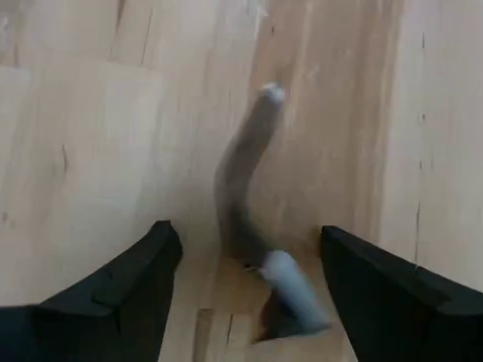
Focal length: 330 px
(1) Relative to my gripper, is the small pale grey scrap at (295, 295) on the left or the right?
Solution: right
